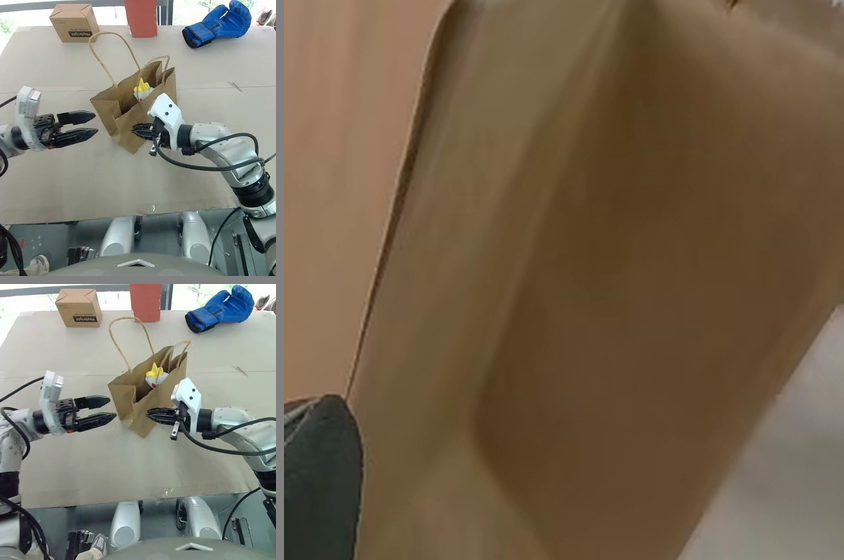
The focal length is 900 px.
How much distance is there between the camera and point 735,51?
0.472 feet

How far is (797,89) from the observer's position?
0.459ft

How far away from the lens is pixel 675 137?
0.153 meters

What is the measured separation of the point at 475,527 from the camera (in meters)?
0.213

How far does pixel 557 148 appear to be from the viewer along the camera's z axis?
6.30 inches

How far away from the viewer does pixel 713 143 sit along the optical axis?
0.149 meters
